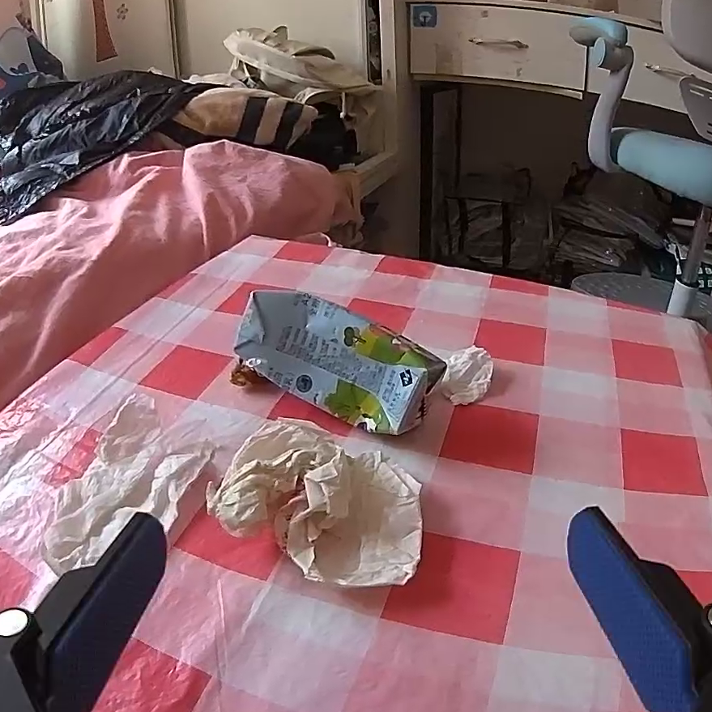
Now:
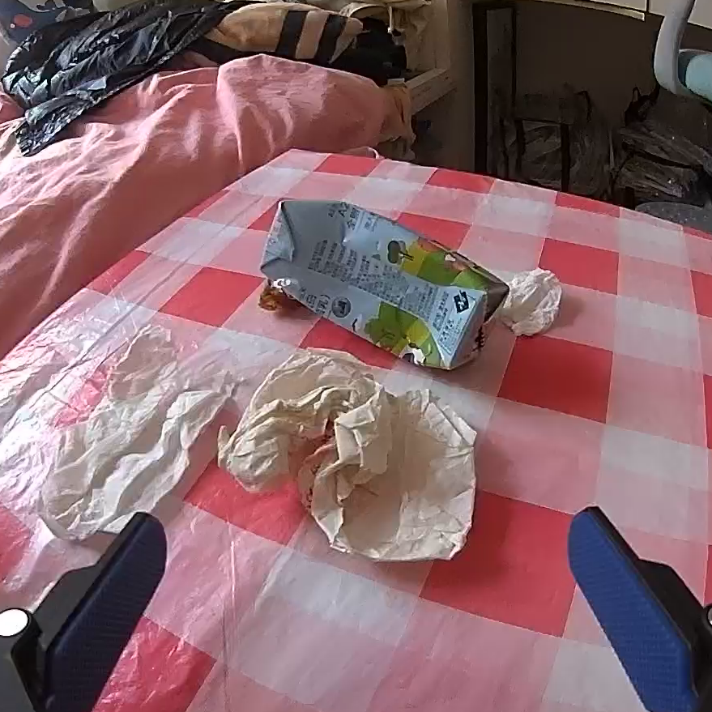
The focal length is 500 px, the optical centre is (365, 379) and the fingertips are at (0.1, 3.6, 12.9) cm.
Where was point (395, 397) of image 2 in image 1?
[352, 458]
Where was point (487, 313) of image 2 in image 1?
[428, 386]
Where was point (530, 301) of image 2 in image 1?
[466, 375]
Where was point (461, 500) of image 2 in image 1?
[410, 539]
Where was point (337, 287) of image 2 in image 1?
[300, 366]
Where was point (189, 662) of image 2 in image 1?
[188, 679]
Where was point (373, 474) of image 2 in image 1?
[338, 519]
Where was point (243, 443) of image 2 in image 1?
[229, 495]
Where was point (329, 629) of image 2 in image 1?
[306, 647]
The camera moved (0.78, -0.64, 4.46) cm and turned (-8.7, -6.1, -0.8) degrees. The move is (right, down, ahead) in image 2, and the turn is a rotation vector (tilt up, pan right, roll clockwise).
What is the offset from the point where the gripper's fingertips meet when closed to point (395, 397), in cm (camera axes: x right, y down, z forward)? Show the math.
Match in image 1: (352, 458)
Lens distortion: small
With the camera's turn undone = (352, 458) rotated by (8.7, 6.1, 0.8) degrees = (405, 382)
Shift in y = 382 - 397 = -15 px
Pixels from centre = 382 - 379 = 3 px
Depth = (focal length * move down - pixels from centre * move ahead) / shift = (500 * (-0.64) - 3 * 4.46) / (-15) = (-320 - 13.38) / (-15) = -333.38 / (-15) = 22.2 cm
Right of the camera = (x - centre x) * depth / focal length = (395 - 365) * 22.2 / 500 = 1.3 cm
Down from the camera = (y - centre y) * depth / focal length = (397 - 379) * 22.2 / 500 = 0.8 cm
Offset = (right, down, depth) - fingertips = (1.3, 0.8, 22.2) - (0.1, 3.6, 12.9) = (1.2, -2.8, 9.3) cm
Is that point where the fingertips would close? no
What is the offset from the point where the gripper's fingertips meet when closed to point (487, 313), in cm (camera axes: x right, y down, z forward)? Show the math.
Match in image 1: (428, 386)
Lens distortion: small
With the camera's turn undone = (428, 386) rotated by (8.7, 6.1, 0.8) degrees = (484, 310)
Shift in x = 484 - 487 = -3 px, too small to triangulate
Depth by eye ≈ 22.3 cm
Right of the camera ≈ 5.6 cm
Down from the camera ≈ -3.0 cm
Offset = (right, down, depth) - fingertips = (5.6, -3.0, 22.3) - (0.1, 3.6, 12.9) = (5.5, -6.6, 9.4) cm
Is that point where the fingertips would close? no
